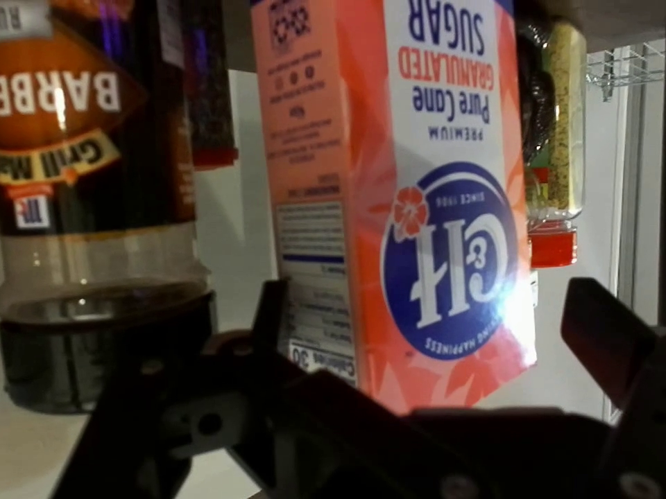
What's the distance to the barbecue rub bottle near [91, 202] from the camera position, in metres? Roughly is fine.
0.12 m
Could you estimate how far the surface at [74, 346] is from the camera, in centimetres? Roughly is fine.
12 cm
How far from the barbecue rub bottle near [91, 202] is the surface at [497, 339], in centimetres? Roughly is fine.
13 cm
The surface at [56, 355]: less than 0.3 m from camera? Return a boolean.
true
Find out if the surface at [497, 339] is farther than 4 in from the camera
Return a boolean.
true
